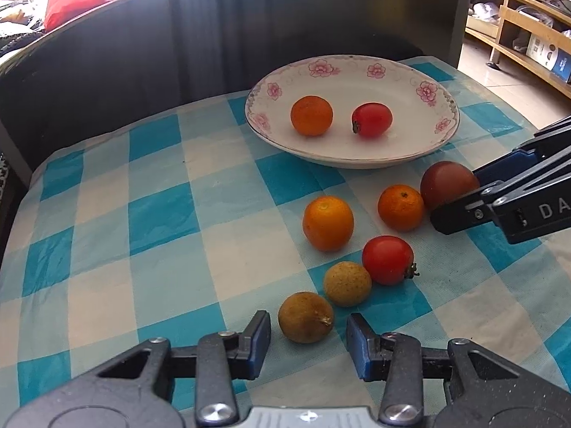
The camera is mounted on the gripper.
1. Which side edge, right or left, would the white floral plate at (426,115) leave the frame through if it took the shortest horizontal path out? Format: JSON
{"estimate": "right"}
2. Pushing it toward the image centre, which direction does the red tomato at (386,256) go: right or left? Format: JSON
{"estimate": "left"}
3. If an object sitting exactly at the photo's centre swapped places with the white floral plate at (426,115), which way would the white floral plate at (426,115) move, left or right? Format: JSON
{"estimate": "left"}
